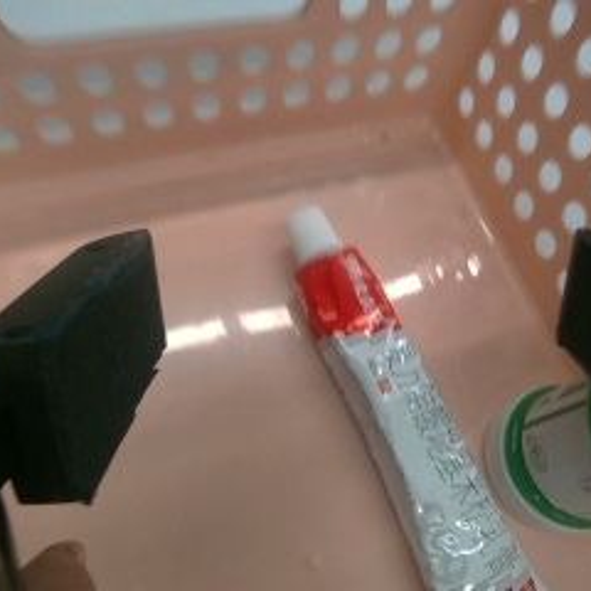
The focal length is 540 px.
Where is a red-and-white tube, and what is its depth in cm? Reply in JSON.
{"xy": [392, 407], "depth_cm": 14.5}
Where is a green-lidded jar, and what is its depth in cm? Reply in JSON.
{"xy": [555, 476], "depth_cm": 13.1}
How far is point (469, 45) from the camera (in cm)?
17.7
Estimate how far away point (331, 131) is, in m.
0.19
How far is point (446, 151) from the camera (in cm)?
20.3
